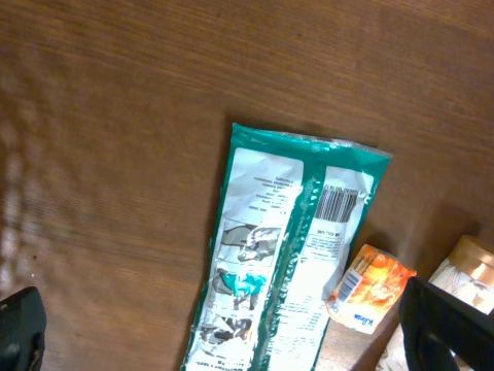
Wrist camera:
In this shot, which object is closer to the gripper's fingertips, the green-and-white plastic packet at (302, 180) or the orange packet at (365, 294)?
Answer: the green-and-white plastic packet
Going by the picture alone, is the barcode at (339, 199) up or down from the orange packet at (365, 294)? One word.
Answer: up
If the barcode stays put, does the gripper need to shift left to align with it? Return a boolean.
Answer: false
Does forward motion of 5 inches put the gripper's fingertips on the far side of the point level with the barcode? Return a boolean.
Answer: false
